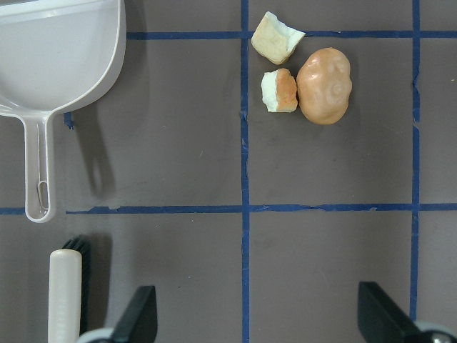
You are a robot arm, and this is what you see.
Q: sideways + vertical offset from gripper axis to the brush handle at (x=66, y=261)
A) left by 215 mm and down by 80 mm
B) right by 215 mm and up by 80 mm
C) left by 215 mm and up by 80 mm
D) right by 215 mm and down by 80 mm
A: A
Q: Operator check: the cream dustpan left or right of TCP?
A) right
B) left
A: B
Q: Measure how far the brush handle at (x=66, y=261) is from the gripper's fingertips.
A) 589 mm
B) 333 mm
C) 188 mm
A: B
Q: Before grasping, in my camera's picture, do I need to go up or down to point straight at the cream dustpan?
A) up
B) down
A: A
